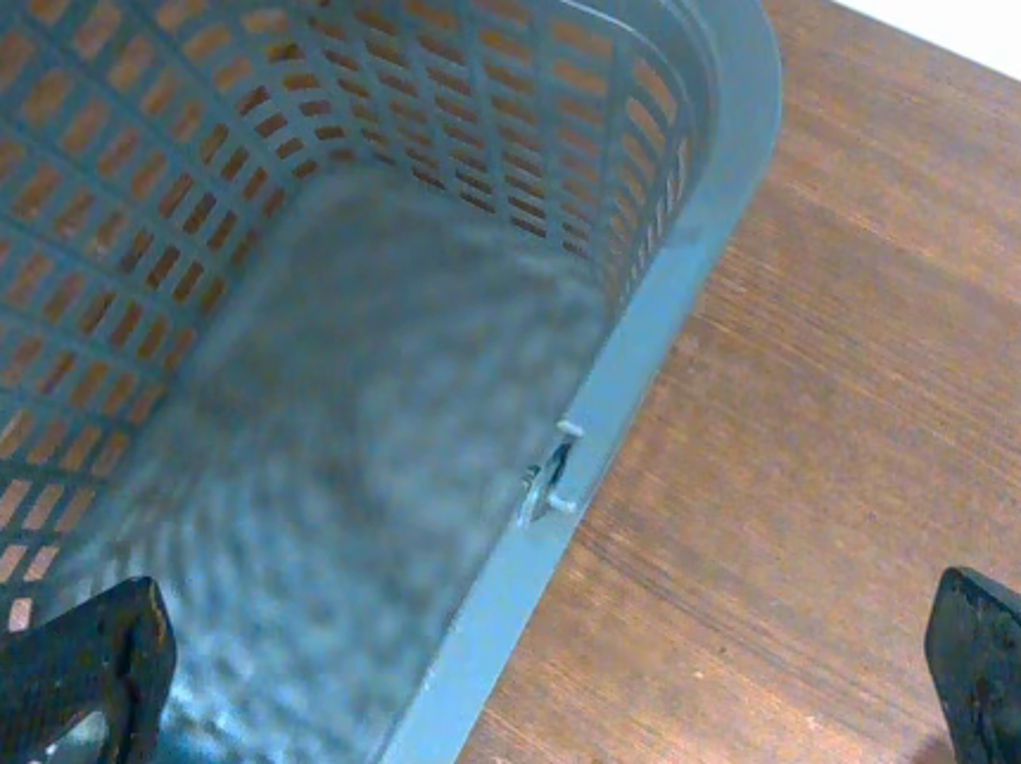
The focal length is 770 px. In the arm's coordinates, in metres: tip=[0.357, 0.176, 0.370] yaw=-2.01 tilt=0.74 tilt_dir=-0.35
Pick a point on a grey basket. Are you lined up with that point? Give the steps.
Grey basket: at (397, 117)
Going straight down, the gripper lands at: (604, 574)
Offset right in the picture: about -0.109 m
Offset up in the picture: about 0.242 m
Picture right, in the arm's axes = (cos(yaw), sin(yaw)) = (cos(-2.01), sin(-2.01)) = (-0.425, -0.905)
Picture up, in the arm's axes = (-sin(yaw), cos(yaw)) = (0.905, -0.425)
Move = offset right * picture right + offset up * picture up = -0.109 * (-0.425, -0.905) + 0.242 * (0.905, -0.425) = (0.265, -0.004) m
Goal = tip + move = (0.357, 0.176) + (0.265, -0.004) = (0.622, 0.172) m
Length of the move = sqrt(0.265^2 + (-0.004)^2) = 0.265 m
Lined up (within 0.02 m)? 0.265 >= 0.02, so no
